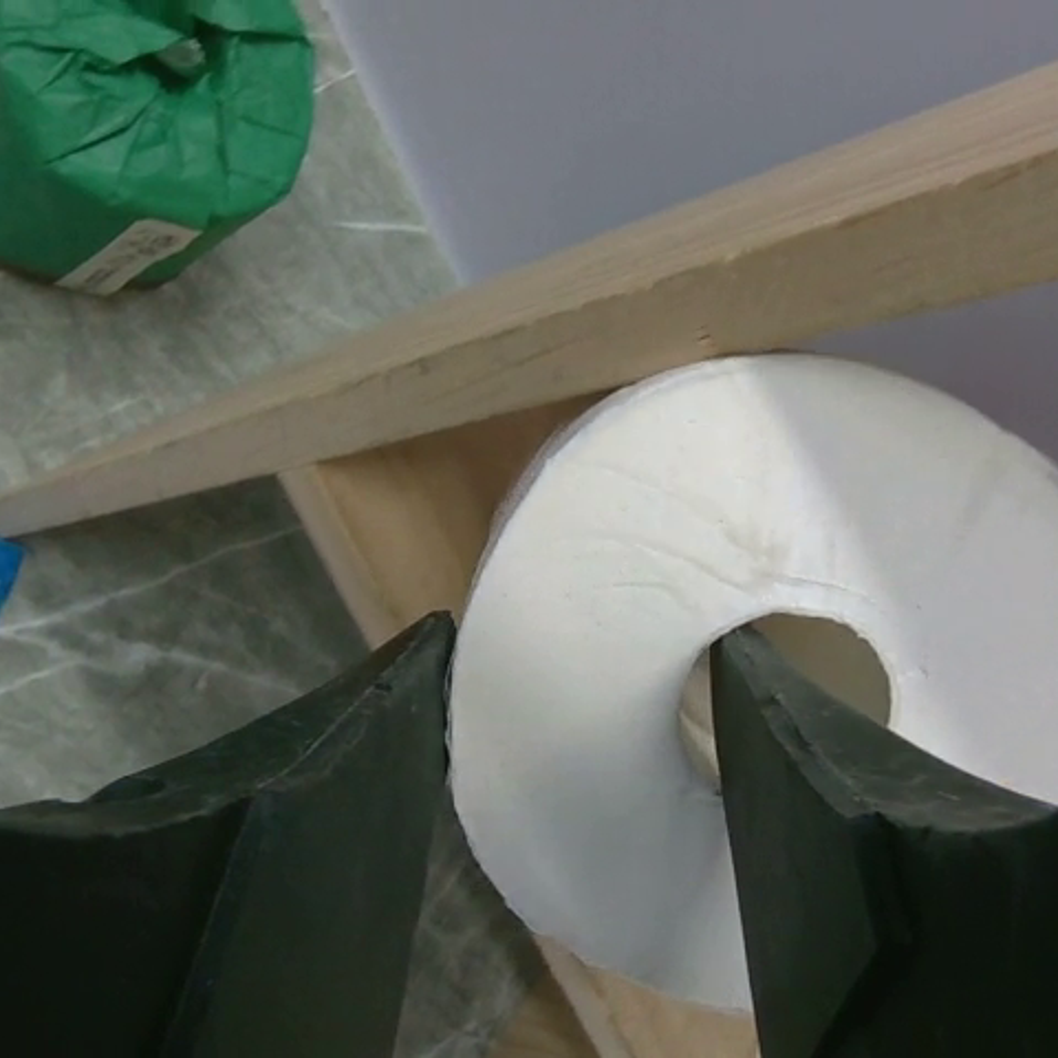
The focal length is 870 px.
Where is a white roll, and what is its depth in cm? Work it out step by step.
Location: (838, 505)
Edge pixels: (467, 836), (1054, 465)
Apparent size = sqrt((1054 - 467)^2 + (836 - 465)^2) = 694 px
Actual size: about 10.8 cm
Depth = focal length * actual size / apparent size = 870 * 10.8 / 694 = 13.5 cm
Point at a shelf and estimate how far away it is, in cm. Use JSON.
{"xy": [772, 287], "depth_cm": 11.8}
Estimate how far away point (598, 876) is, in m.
0.139
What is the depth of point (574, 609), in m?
0.132
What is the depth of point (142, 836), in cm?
5.4
